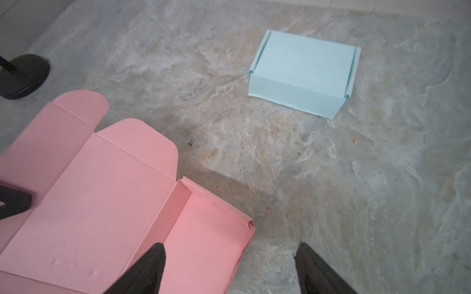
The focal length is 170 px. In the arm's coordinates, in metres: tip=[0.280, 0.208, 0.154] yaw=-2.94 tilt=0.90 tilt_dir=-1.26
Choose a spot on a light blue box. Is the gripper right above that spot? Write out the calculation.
Light blue box: at (303, 69)
Going straight down, the gripper lands at: (238, 244)
Gap right in the image ≈ 0.115 m
Gap up in the image ≈ 0.236 m
Image right, in the arm's axes = (cos(yaw), sin(yaw)) = (cos(-2.94), sin(-2.94)) = (-0.980, -0.200)
Image up, in the arm's axes = (-sin(yaw), cos(yaw)) = (0.200, -0.980)
Move = gap right × image right + gap up × image up = 0.115 × (-0.980, -0.200) + 0.236 × (0.200, -0.980) = (-0.066, -0.254) m
New position = tip + move = (0.280, 0.208) + (-0.066, -0.254) = (0.214, -0.046) m
Distance to move = √((-0.066)² + (-0.254)²) = 0.262 m
Lined up (within 0.02 m)? 0.262 ≥ 0.02, so no
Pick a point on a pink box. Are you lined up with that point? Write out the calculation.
Pink box: at (113, 203)
Going straight down, the gripper lands at: (238, 244)
Gap right in the image ≈ -0.138 m
Gap up in the image ≈ 0.041 m
Image right, in the arm's axes = (cos(yaw), sin(yaw)) = (cos(-2.94), sin(-2.94)) = (-0.980, -0.200)
Image up, in the arm's axes = (-sin(yaw), cos(yaw)) = (0.200, -0.980)
Move = gap right × image right + gap up × image up = -0.138 × (-0.980, -0.200) + 0.041 × (0.200, -0.980) = (0.143, -0.013) m
New position = tip + move = (0.280, 0.208) + (0.143, -0.013) = (0.423, 0.195) m
Distance to move = √(0.143² + (-0.013)²) = 0.144 m
Lined up (within 0.02 m)? 0.144 ≥ 0.02, so no
